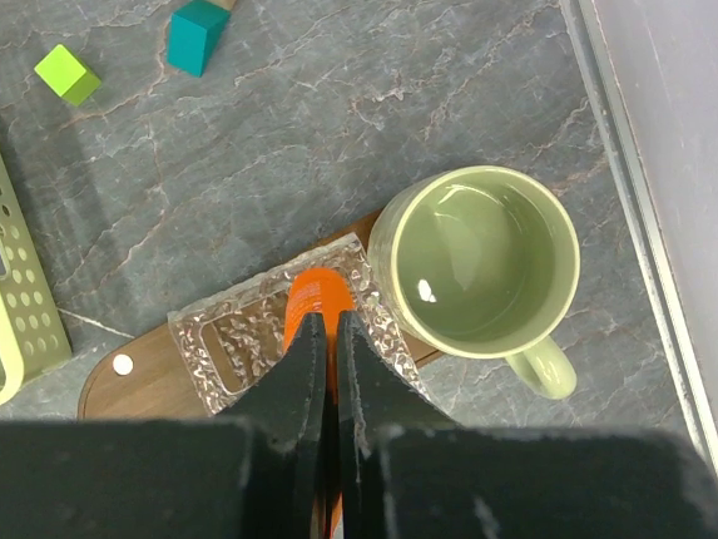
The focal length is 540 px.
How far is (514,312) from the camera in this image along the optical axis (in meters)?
0.311

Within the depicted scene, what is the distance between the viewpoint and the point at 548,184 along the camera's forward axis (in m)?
0.374

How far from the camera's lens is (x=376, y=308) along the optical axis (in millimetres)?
272

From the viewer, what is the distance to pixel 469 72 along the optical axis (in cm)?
36.9

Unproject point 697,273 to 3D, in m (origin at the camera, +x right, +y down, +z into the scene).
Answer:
(0.245, 0.003, 0.400)

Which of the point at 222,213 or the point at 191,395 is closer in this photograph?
the point at 191,395

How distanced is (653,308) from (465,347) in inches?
7.50

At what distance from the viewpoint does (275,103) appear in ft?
1.189

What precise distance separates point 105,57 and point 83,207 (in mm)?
103

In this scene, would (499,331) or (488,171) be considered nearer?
(488,171)

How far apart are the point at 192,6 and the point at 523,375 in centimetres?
31.0

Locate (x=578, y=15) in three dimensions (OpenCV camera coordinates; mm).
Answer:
(154, -178, 381)

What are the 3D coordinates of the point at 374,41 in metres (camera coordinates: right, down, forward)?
(0.010, -0.155, 0.365)

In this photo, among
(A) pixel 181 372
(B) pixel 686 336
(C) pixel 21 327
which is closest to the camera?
(C) pixel 21 327

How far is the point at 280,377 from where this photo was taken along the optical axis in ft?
0.312

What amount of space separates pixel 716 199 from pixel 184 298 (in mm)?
357

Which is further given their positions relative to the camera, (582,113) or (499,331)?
(582,113)

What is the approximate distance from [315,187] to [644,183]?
0.250 m

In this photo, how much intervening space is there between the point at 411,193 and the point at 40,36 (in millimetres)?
280

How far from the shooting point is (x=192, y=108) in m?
0.359

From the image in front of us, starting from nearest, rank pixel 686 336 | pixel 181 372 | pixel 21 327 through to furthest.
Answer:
pixel 21 327 → pixel 181 372 → pixel 686 336

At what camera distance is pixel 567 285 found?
10.30 inches

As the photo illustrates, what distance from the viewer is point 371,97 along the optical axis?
1.200ft
